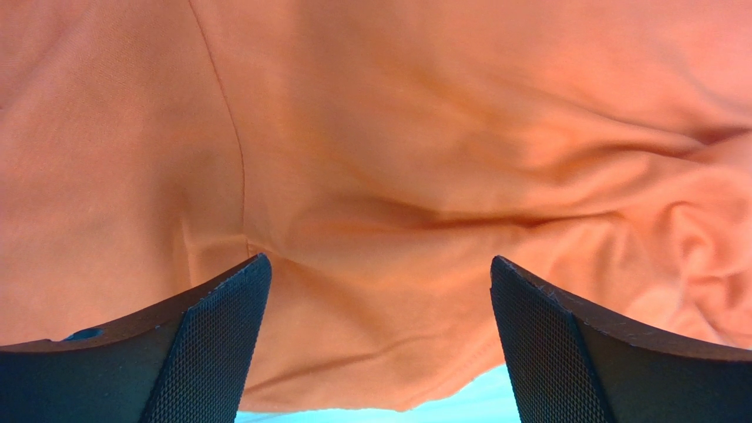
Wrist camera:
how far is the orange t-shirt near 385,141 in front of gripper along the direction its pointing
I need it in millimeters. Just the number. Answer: 53
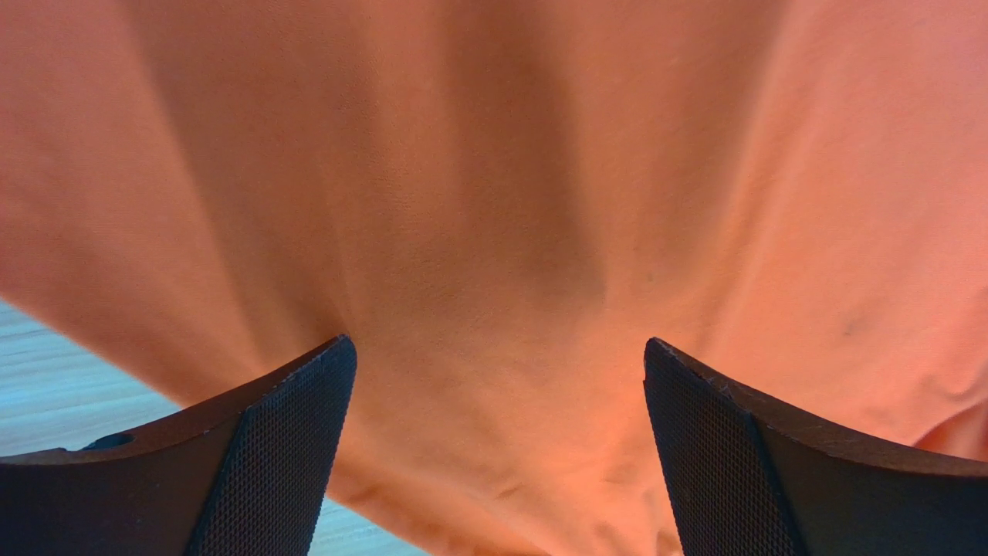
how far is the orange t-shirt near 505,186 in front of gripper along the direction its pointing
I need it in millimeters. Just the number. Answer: 30
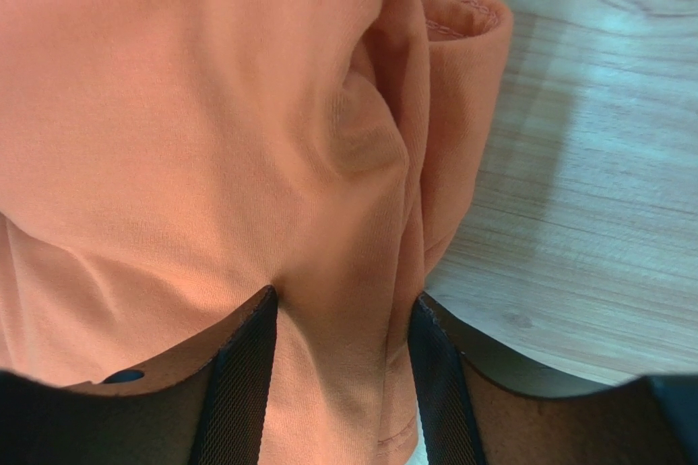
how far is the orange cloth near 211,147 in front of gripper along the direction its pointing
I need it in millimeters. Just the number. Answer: 25
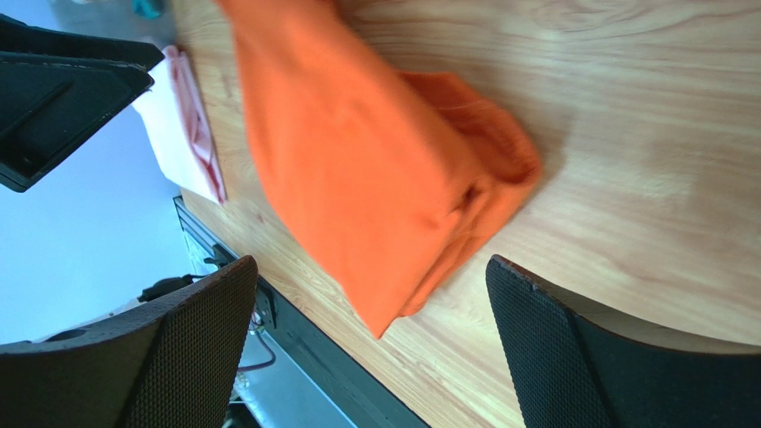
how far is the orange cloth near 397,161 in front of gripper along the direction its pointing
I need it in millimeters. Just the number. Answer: 72
